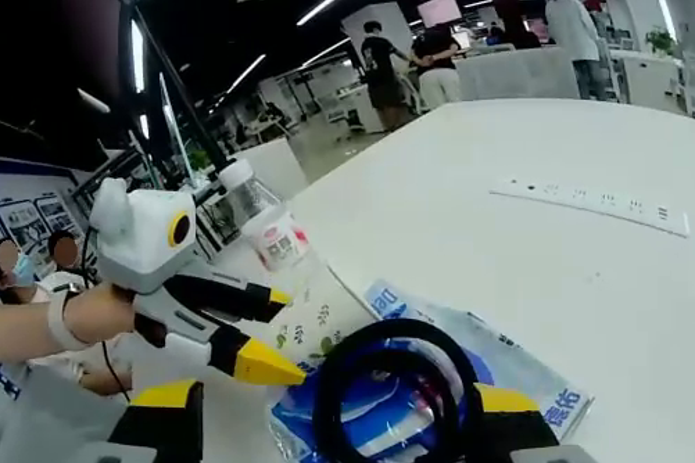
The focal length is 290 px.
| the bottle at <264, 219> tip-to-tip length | 5 in |
